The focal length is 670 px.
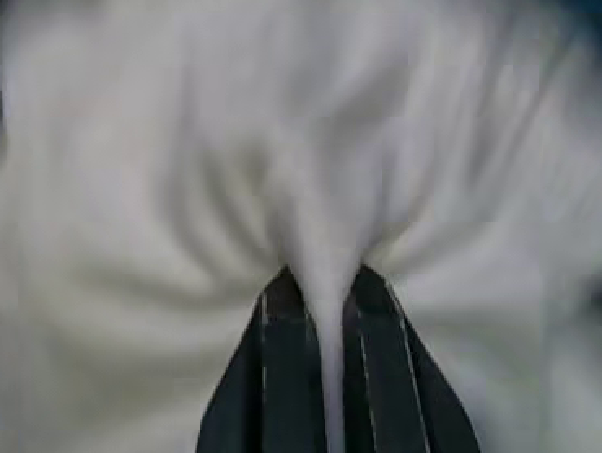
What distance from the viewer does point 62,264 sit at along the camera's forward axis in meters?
0.123

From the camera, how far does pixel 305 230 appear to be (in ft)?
0.352

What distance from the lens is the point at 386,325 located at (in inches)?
3.57

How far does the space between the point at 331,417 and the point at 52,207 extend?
0.072 metres

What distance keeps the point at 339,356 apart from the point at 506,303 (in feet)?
0.139

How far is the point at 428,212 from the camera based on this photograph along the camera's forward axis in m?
0.126

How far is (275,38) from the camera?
0.138 meters

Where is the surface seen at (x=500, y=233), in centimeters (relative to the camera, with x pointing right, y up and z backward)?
(3.7, -0.1, -12.8)

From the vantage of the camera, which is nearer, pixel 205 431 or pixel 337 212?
pixel 205 431

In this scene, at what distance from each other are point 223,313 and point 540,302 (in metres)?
0.057

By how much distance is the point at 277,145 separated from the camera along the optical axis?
4.76 inches

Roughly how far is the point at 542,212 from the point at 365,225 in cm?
4.2

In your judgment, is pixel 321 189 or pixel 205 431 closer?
pixel 205 431

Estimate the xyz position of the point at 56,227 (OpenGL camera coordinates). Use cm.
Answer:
(-4.8, 0.0, -12.6)

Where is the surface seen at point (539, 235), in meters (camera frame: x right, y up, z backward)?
(0.045, -0.002, -0.132)

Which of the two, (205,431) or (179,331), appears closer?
(205,431)

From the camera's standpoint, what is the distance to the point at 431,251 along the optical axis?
0.399 ft

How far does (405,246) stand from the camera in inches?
4.75

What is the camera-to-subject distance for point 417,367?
0.087 m

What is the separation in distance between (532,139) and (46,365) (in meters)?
0.107
